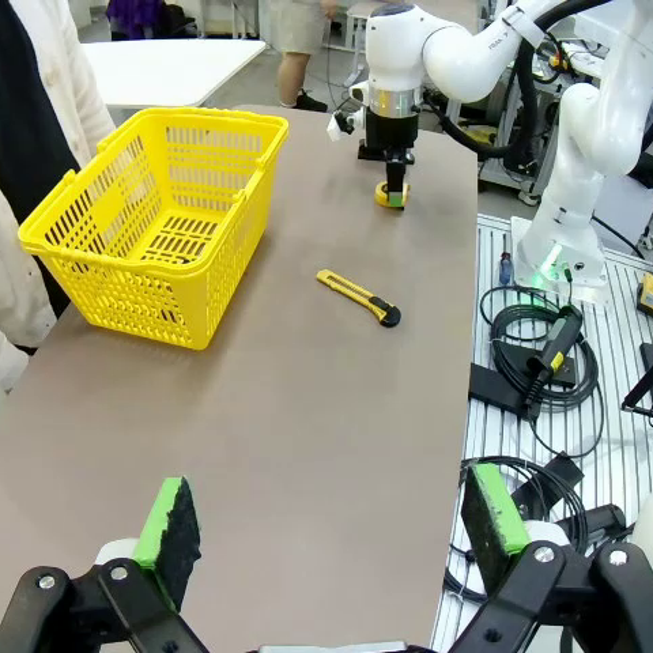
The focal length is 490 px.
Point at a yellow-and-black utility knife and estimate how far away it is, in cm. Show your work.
Location: (385, 312)
Edge pixels: (317, 274), (399, 322)
Size in pixels = sqrt((399 - 317)^2 + (322 - 274)^2) = 95 px
Real size: about 14.5 cm
Depth = focal length * real size / size in pixels = 490 * 14.5 / 95 = 74.8 cm
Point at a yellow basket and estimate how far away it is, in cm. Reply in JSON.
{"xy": [148, 234], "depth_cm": 78.2}
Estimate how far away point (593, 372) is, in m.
0.813
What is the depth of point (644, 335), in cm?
88.7
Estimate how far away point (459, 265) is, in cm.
78.0
